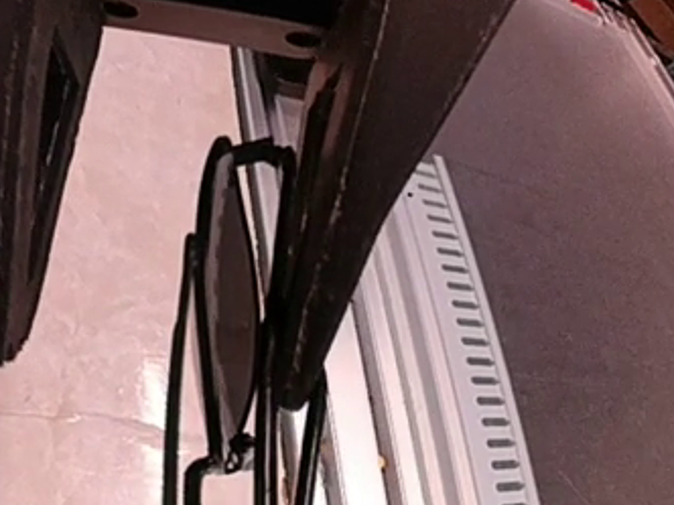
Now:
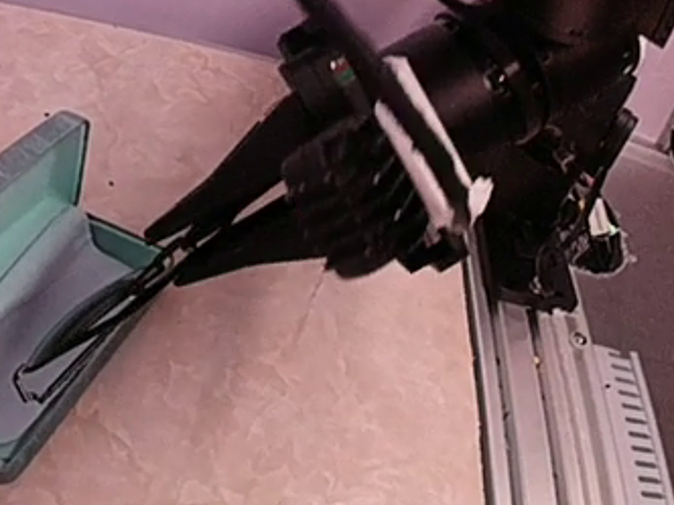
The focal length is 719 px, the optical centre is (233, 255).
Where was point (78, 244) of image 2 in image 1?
out of view
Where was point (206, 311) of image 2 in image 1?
out of view
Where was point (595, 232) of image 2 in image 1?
hidden
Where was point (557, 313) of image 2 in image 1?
hidden
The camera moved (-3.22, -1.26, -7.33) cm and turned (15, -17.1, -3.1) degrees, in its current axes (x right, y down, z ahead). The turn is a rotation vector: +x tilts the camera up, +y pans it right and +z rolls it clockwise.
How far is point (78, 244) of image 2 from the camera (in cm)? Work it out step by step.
In image 1: out of view, so can't triangulate
Estimated depth ≈ 38.7 cm
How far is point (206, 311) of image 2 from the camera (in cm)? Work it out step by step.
In image 1: out of view, so can't triangulate
Estimated depth ≈ 39.4 cm
